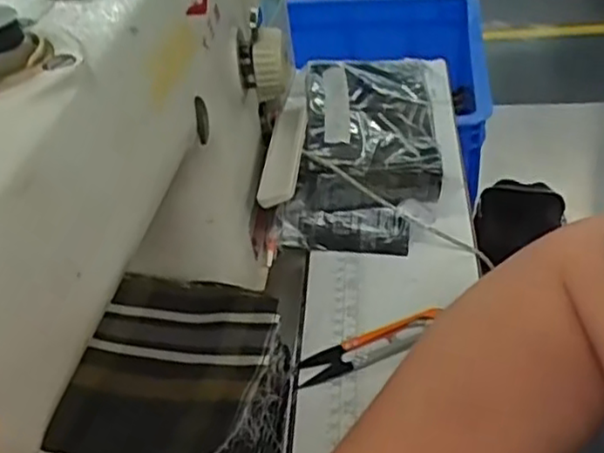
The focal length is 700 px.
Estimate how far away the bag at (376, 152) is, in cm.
51.0
